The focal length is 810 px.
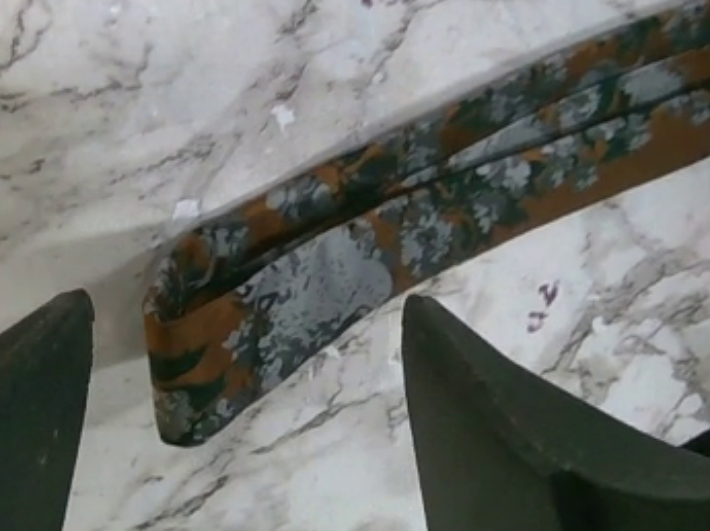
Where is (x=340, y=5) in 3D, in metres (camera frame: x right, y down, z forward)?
(-0.004, -0.077, 0.235)

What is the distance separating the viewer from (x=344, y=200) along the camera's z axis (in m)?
0.240

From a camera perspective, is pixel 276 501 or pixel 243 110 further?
pixel 276 501

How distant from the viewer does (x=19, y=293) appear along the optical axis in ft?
0.651

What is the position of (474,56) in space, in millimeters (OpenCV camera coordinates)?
(39, -69, 267)

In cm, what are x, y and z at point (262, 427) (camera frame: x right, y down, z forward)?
(-2.9, 4.9, 24.9)

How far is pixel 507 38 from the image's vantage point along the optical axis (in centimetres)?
27.4

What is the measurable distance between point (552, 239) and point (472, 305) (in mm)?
43

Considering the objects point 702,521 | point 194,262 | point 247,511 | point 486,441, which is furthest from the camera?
point 247,511

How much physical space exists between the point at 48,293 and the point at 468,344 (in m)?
0.129

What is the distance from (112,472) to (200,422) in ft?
0.167

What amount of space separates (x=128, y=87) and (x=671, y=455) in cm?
16.4

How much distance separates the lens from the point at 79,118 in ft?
0.649

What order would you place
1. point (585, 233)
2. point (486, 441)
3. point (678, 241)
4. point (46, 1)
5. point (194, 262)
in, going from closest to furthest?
point (486, 441)
point (46, 1)
point (194, 262)
point (585, 233)
point (678, 241)

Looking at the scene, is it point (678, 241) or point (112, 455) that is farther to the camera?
point (678, 241)

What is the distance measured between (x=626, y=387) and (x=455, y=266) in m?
0.115

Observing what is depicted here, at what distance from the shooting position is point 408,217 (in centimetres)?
24.2

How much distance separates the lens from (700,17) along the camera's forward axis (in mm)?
316

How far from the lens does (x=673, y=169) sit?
1.055 ft

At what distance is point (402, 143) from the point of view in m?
0.246

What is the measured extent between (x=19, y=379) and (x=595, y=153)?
23.2cm

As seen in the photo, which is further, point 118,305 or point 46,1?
point 118,305

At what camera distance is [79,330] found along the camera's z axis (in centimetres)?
13.5
